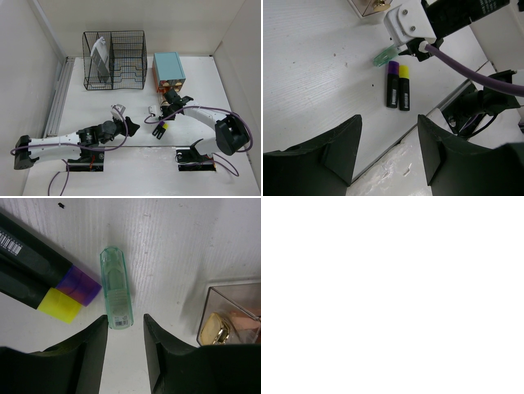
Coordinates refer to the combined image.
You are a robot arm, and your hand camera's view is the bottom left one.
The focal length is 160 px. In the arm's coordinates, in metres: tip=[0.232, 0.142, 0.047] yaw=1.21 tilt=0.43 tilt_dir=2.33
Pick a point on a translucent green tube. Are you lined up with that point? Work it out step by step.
Translucent green tube: at (115, 291)
Spot straight below the gripper: (123, 310)
Offset right in the picture ≈ -0.006 m
Offset up in the picture ≈ 0.020 m
Picture right, in the arm's axes = (cos(yaw), sin(yaw)) = (cos(1.21), sin(1.21)) = (0.353, 0.936)
Picture up, in the arm's axes = (-sin(yaw), cos(yaw)) = (-0.936, 0.353)
Move = offset right × picture right + offset up × picture up = -0.006 × (0.353, 0.936) + 0.020 × (-0.936, 0.353) = (-0.021, 0.001) m
Goal = tip + move = (0.232, 0.142) + (-0.021, 0.001) = (0.211, 0.143) m
Distance to move = √((-0.021)² + 0.001²) = 0.021 m
Lined up (within 0.02 m)? 0.021 ≥ 0.02, so no
